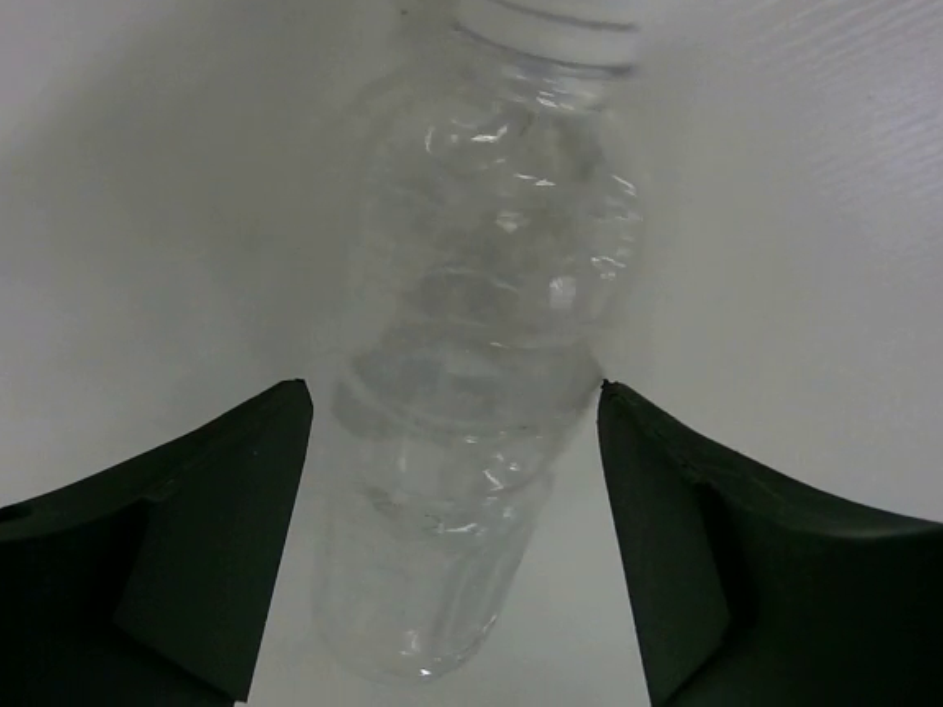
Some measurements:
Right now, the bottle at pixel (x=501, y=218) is 4.8 cm from the gripper tips.
